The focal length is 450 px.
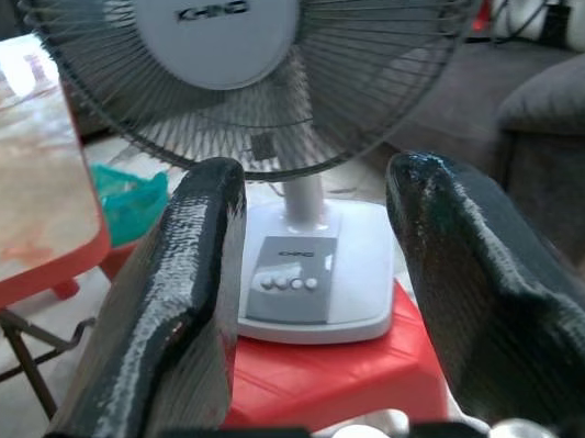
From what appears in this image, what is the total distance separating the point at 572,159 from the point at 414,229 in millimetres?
915

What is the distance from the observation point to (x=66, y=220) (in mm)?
291

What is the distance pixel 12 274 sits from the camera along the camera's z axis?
0.822 feet

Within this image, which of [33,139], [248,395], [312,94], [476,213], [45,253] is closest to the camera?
[476,213]

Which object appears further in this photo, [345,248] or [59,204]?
[345,248]

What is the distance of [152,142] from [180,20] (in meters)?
0.119

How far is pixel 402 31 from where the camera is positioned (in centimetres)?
28.0

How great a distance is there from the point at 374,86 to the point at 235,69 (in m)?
0.097

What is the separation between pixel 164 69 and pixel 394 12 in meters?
0.155

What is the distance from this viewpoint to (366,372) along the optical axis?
0.519 m

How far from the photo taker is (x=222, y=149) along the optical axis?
358 mm

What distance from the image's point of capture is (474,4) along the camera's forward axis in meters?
0.268

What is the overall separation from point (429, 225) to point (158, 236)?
0.045 meters

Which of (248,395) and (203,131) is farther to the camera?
(248,395)

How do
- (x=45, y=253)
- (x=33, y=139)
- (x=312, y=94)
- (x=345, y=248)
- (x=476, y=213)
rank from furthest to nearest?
(x=345, y=248) → (x=33, y=139) → (x=312, y=94) → (x=45, y=253) → (x=476, y=213)

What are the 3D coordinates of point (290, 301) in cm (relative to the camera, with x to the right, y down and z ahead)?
(-0.4, 10.4, 56.9)

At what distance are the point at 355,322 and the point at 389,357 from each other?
5.5cm

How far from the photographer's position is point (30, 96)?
54.4cm

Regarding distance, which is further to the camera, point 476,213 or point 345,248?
point 345,248

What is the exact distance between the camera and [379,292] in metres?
0.561

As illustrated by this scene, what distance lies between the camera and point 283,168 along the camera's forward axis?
363 millimetres

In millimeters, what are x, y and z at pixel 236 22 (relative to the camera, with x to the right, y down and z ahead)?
(-34, -117, 261)

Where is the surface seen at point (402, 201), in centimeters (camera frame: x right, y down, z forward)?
(2.1, -0.3, 8.8)
